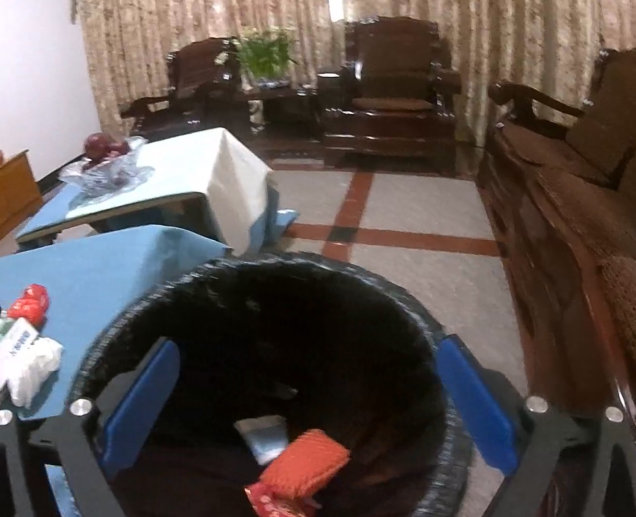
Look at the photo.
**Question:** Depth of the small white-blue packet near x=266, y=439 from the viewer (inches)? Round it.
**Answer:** 16 in

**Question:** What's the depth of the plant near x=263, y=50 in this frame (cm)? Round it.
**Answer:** 177 cm

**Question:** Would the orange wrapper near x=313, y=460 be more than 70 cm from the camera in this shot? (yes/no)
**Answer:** no

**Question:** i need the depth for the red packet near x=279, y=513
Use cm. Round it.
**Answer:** 31 cm

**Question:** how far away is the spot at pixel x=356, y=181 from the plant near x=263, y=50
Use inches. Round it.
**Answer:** 43 in

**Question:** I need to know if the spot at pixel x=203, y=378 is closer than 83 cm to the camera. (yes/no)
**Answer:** yes

